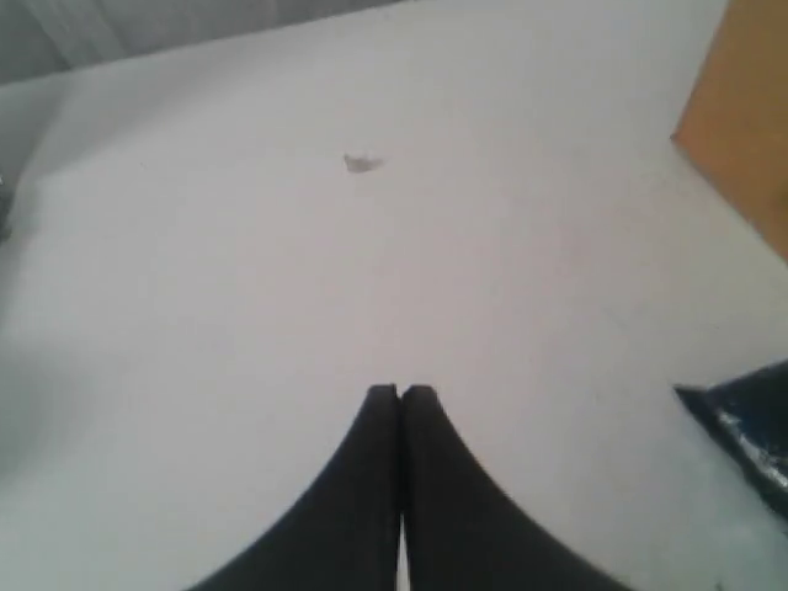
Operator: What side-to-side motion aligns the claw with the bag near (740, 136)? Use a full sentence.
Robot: I need to move sideways to line up with the bag near (740, 136), and the move is 6.9 inches right.
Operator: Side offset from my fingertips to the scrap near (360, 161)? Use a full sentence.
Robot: Measured sideways from the fingers, the position of the scrap near (360, 161) is 1.0 inches left.
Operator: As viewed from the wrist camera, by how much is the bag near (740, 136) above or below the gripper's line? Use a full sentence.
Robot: In the end effector frame, the vertical misalignment between the approach axis and the bag near (740, 136) is 1.0 inches up.
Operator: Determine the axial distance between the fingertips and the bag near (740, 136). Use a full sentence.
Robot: Depth-wise, along the approach, the bag near (740, 136) lies in front of the fingers by 8.5 inches.
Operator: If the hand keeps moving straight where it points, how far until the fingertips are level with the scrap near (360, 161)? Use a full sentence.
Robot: The scrap near (360, 161) lies ahead of the gripper tips, along the gripper axis, by 12.9 inches.
